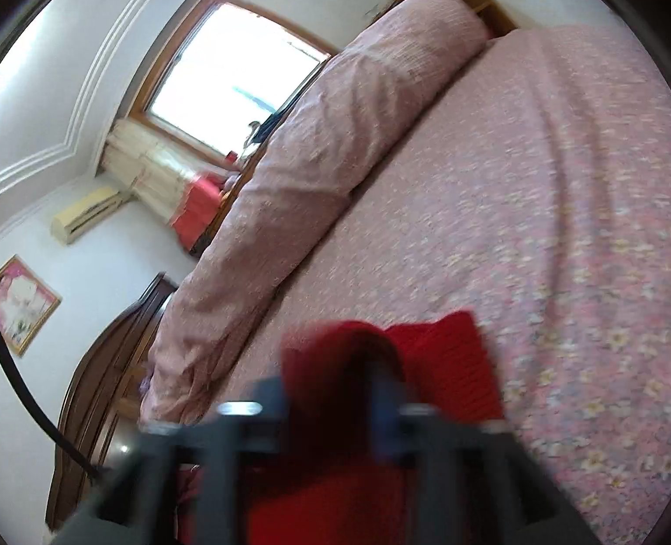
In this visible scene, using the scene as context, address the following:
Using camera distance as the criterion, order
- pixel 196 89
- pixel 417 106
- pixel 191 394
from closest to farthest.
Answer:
pixel 417 106
pixel 191 394
pixel 196 89

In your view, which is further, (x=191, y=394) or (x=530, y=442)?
(x=191, y=394)

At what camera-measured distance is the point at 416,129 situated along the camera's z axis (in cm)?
37.1

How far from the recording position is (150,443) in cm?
5.2

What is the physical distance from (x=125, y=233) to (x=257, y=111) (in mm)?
1724

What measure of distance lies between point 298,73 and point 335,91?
2258 millimetres

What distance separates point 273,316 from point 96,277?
6.573 feet

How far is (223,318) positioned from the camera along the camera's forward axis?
0.47 m

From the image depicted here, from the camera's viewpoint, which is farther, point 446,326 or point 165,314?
point 165,314

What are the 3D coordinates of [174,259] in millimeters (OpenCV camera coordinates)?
(-1532, -148, 2228)

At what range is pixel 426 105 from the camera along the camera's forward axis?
1.198ft

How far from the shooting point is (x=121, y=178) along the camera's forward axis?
6.830ft

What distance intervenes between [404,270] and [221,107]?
2.77 metres

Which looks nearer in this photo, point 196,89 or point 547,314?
point 547,314

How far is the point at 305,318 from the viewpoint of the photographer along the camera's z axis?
36.1cm

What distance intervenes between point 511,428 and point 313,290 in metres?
0.32

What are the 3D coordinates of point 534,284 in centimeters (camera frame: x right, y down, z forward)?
(11.1, 0.5, 11.9)

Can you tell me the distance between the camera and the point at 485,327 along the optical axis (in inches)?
5.36

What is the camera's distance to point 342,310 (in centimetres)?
29.1

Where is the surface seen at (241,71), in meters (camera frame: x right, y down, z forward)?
(-0.868, -1.959, 1.928)

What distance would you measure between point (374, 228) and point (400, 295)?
0.12m

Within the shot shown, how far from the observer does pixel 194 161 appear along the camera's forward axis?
7.311 ft

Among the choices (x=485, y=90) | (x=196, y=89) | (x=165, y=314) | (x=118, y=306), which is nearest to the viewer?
(x=485, y=90)
